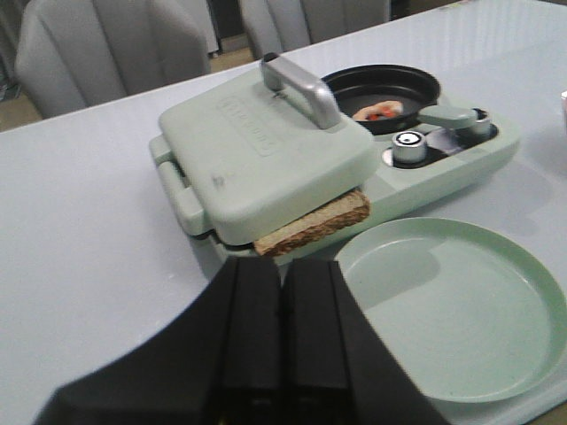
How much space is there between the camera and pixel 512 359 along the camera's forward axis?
0.319 metres

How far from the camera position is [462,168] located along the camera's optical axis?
1.416 feet

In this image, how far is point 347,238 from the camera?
422 mm

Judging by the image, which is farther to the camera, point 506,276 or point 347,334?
point 506,276

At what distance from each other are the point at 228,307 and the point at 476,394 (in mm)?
282

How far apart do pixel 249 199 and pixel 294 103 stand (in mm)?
143

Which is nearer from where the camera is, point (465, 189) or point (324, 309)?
point (324, 309)

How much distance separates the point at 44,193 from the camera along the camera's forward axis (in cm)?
61.0

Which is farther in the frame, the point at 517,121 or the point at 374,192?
the point at 517,121

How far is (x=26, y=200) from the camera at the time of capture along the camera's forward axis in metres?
0.602

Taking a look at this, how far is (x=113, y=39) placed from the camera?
4.053 ft

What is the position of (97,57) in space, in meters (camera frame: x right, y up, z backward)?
(-0.524, 0.379, -1.231)

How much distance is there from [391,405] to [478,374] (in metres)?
0.294

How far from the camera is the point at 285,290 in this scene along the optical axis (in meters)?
0.107

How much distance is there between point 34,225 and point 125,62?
0.836 m

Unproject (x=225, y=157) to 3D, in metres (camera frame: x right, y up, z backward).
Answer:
(-0.057, 0.034, -0.417)

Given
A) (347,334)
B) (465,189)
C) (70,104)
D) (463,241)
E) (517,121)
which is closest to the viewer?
(347,334)

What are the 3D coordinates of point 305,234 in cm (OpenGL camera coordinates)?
(1.7, -3.5, -36.2)

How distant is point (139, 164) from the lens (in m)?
0.638

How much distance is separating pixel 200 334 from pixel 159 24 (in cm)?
127.1

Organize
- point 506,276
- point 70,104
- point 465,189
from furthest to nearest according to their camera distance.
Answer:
1. point 70,104
2. point 465,189
3. point 506,276

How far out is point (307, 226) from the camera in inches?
14.35

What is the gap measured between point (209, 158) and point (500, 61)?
0.586 m
